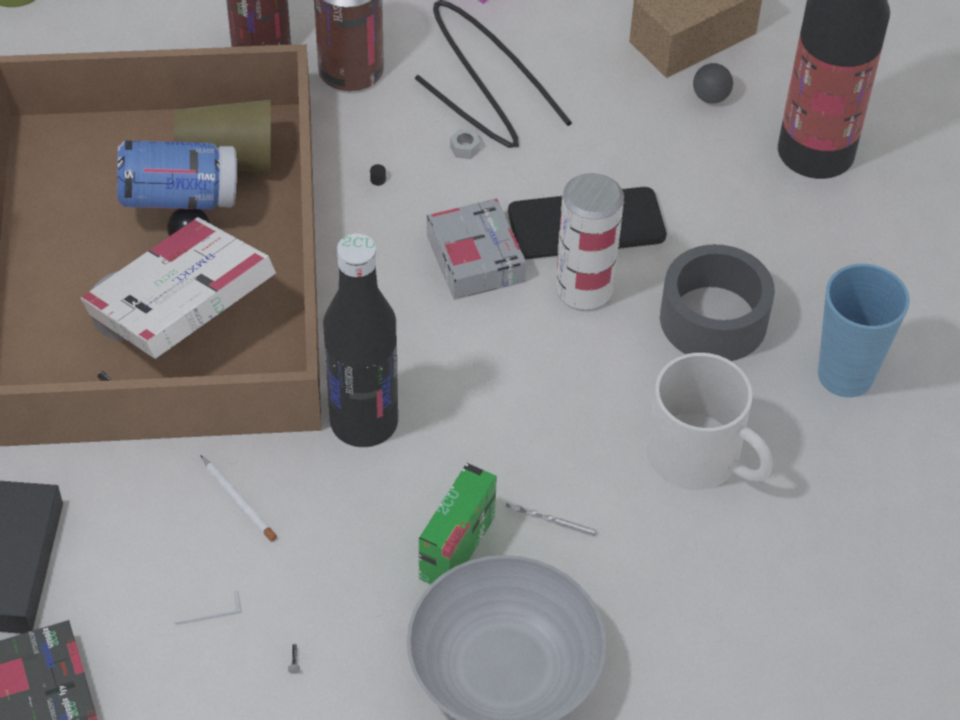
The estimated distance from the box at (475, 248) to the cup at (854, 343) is 36 cm.
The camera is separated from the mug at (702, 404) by 175 cm.
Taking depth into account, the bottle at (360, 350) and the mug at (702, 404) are 32 cm apart.
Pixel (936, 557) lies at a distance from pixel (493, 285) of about 46 cm.
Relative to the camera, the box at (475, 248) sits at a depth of 183 cm.
